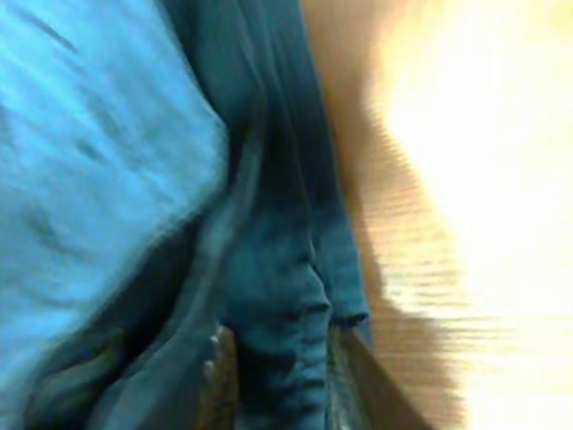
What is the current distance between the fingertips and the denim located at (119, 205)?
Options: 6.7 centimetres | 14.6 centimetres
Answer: 14.6 centimetres
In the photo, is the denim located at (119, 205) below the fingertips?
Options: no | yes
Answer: no
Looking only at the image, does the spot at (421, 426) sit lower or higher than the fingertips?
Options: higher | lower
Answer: lower
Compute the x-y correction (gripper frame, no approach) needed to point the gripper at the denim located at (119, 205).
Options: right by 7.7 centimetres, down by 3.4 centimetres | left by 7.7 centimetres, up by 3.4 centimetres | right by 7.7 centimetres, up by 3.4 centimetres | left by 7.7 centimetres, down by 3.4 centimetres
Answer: left by 7.7 centimetres, down by 3.4 centimetres
